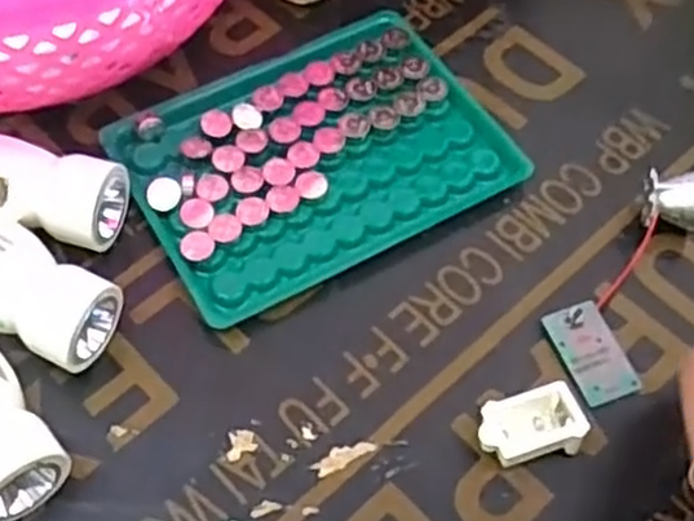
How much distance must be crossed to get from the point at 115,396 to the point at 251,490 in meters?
0.053

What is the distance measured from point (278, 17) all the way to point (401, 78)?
0.204ft

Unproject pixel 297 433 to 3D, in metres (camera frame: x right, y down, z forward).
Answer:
(-0.015, 0.053, 0.273)

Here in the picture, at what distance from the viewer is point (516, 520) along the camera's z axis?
0.263 metres

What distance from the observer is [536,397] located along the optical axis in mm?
270

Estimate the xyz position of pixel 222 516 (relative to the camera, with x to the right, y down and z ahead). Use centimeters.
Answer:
(-3.6, 7.5, 25.5)

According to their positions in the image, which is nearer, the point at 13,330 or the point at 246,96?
the point at 13,330

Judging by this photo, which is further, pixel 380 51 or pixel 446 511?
pixel 380 51

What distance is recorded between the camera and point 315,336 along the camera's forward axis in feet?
0.952

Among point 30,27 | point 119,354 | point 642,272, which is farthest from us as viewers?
point 642,272

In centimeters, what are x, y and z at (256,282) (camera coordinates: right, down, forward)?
(-3.0, 0.7, 29.7)

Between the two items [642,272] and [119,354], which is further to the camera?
[642,272]

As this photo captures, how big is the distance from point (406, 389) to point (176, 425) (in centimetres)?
7.3

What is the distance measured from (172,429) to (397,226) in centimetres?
10.4

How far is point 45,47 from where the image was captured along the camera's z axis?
0.267 metres

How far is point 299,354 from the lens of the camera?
28.7cm

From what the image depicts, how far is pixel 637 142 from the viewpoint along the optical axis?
34.0 cm

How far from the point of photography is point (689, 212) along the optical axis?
1.007ft

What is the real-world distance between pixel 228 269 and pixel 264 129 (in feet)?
0.187

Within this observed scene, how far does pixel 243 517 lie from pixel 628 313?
0.143 m

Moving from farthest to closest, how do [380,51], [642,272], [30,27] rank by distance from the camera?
[380,51] → [642,272] → [30,27]

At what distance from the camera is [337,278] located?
30.1 centimetres

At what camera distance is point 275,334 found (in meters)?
0.291
